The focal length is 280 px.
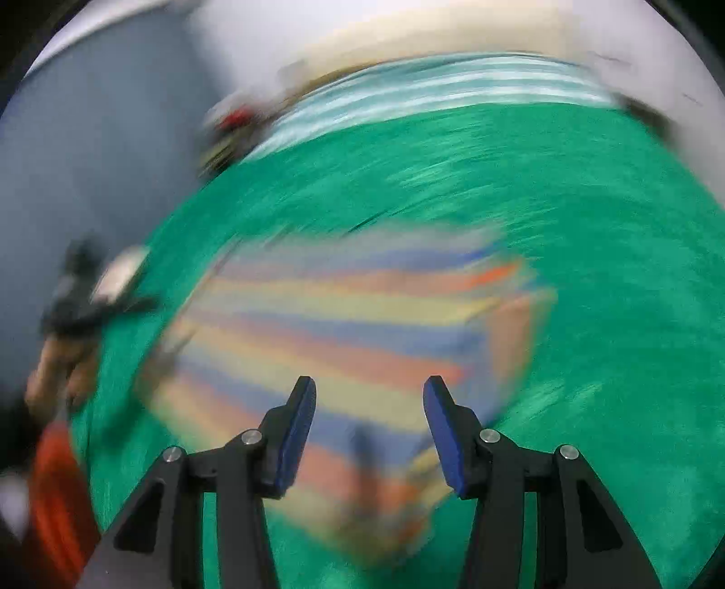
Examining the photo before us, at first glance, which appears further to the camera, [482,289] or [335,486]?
[482,289]

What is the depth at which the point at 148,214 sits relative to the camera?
1480 mm

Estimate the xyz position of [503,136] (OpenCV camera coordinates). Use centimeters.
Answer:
(26.8, -34.0, 41.9)

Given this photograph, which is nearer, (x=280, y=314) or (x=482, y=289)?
(x=482, y=289)

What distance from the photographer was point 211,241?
20.84 inches

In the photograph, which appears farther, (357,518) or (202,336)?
(202,336)

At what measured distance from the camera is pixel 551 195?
0.26m

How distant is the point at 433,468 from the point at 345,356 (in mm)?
106

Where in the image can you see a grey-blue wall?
(91, 150)

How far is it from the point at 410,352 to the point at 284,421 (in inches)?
4.94

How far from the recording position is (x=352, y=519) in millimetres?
134

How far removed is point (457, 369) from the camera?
174 mm

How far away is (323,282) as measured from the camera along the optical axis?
0.28m

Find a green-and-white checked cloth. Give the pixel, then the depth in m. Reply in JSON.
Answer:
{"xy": [431, 94], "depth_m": 0.844}

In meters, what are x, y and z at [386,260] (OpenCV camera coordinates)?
(0.020, -0.049, 0.269)

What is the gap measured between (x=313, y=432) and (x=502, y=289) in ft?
0.59

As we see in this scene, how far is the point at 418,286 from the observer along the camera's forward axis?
0.762 ft

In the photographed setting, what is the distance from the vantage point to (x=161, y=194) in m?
1.51

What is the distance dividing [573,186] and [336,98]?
4.461 ft
